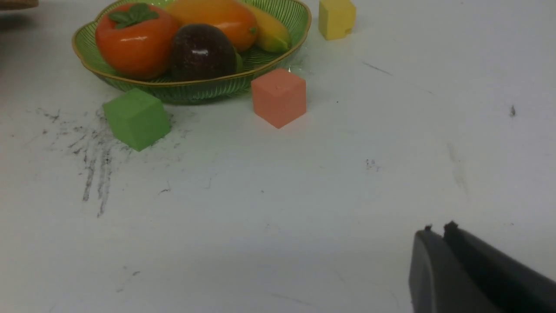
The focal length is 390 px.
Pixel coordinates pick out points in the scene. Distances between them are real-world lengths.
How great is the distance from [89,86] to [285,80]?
0.718 feet

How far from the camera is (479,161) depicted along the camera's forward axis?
31.2 centimetres

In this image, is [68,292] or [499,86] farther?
[499,86]

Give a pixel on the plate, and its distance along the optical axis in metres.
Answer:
(196, 88), 0.352 metres

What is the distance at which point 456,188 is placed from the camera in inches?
11.52

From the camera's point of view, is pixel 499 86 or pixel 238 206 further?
pixel 499 86

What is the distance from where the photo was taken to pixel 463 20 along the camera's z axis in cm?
49.9

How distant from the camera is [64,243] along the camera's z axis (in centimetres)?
26.8

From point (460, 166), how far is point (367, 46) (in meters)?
0.21

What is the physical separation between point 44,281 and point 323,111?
0.830 ft

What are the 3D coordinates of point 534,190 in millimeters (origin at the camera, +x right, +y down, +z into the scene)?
(181, 19, 288)

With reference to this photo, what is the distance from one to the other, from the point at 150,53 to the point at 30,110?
0.435 feet

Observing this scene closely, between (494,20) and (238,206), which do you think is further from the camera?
(494,20)

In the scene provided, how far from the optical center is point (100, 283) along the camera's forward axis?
245mm

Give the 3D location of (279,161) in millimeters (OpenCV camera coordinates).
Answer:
(-6, -2, 321)

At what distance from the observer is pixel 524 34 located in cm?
46.7

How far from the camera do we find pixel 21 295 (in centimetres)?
24.1

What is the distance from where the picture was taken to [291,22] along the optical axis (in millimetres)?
446
